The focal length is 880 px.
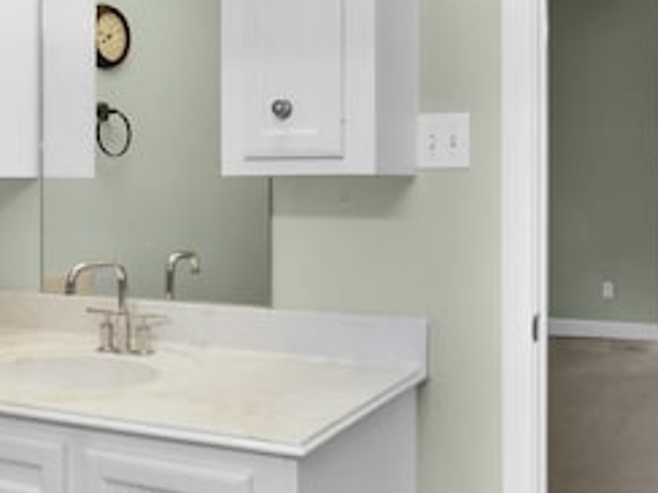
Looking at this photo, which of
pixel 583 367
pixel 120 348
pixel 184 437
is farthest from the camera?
pixel 583 367

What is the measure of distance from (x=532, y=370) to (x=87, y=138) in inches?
50.1

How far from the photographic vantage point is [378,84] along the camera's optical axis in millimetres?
1670

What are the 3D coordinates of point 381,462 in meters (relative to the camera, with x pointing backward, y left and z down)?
(-1.74, -0.11, 0.42)

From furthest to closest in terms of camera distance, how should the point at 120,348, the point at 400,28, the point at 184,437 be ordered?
the point at 120,348 → the point at 400,28 → the point at 184,437

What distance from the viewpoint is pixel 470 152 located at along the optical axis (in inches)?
71.1

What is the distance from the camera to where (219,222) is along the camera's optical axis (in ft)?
6.94

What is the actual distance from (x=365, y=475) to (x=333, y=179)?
64 centimetres

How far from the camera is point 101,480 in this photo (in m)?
1.55

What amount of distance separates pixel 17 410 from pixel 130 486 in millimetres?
258

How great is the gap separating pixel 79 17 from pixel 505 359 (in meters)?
1.38

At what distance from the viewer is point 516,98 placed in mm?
1751

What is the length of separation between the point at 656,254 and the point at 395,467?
4.91 metres

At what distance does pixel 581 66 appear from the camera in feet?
20.7

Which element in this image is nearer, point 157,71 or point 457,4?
point 457,4

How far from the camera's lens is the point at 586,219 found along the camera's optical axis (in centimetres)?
638

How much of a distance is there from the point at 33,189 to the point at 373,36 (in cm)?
120

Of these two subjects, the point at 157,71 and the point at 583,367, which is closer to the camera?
the point at 157,71

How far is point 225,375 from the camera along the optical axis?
1.82 metres

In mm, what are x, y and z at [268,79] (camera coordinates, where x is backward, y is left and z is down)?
(-1731, 117, -332)

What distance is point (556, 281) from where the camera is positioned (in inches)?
259

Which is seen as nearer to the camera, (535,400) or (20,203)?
(535,400)

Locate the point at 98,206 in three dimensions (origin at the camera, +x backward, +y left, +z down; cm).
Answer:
(-231, 59, -11)
